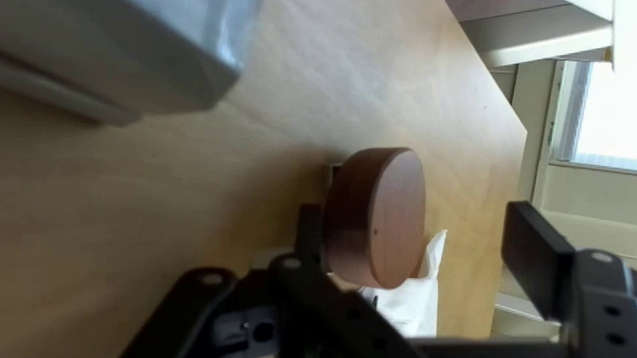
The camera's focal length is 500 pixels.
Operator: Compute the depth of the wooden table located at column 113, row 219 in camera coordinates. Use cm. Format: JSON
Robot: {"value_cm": 11}
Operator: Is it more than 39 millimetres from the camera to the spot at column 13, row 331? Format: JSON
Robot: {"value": true}
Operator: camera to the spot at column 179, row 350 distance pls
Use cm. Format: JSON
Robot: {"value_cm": 9}
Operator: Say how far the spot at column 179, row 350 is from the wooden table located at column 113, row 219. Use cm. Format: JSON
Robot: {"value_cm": 4}
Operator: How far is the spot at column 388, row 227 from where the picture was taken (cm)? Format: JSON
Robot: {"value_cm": 17}
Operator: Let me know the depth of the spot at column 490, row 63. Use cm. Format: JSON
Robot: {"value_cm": 46}
